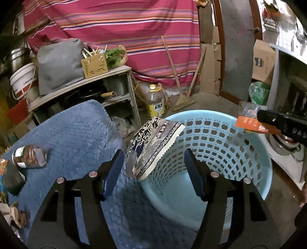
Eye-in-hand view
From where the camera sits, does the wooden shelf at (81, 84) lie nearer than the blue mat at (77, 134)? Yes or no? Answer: no
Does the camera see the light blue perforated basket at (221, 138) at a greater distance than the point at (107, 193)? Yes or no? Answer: yes
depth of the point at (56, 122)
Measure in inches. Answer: 12.2 in
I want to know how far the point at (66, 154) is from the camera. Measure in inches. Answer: 7.8 in
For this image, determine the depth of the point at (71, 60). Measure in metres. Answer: 0.545 m
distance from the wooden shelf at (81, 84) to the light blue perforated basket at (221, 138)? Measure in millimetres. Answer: 730 mm
